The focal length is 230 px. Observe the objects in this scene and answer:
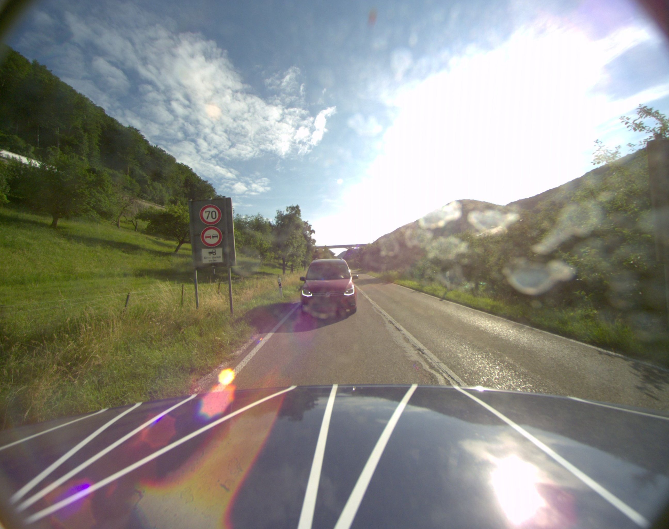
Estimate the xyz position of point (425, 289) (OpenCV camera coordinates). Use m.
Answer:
(4.84, 1.23, 12.70)

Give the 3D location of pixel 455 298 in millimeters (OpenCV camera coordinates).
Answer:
(4877, 1300, 9598)

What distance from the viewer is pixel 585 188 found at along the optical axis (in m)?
6.76

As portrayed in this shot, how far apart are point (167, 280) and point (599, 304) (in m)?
21.9

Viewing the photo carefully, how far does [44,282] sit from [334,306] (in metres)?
14.6

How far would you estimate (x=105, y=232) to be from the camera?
29.2 m

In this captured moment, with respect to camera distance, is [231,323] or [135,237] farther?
[135,237]

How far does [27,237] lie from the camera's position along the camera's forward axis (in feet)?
56.2

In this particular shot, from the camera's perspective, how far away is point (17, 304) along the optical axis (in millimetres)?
8681

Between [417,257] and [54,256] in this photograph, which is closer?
[54,256]

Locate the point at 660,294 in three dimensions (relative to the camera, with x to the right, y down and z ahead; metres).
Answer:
(7.30, 0.60, 5.28)

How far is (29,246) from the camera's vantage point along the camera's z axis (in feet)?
50.8

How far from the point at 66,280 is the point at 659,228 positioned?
69.2 ft

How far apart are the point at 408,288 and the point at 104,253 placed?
24520mm

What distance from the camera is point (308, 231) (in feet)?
151

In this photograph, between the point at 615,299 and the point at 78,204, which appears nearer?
the point at 615,299

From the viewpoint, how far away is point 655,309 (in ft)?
14.6

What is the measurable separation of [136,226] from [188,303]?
7599 cm

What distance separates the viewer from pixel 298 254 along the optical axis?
92.4ft

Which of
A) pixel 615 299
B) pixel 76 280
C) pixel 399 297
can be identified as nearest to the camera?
pixel 615 299

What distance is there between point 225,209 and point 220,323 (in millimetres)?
3196

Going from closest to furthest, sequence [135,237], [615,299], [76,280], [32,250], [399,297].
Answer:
1. [615,299]
2. [399,297]
3. [76,280]
4. [32,250]
5. [135,237]

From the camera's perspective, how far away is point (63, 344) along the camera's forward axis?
4271 mm
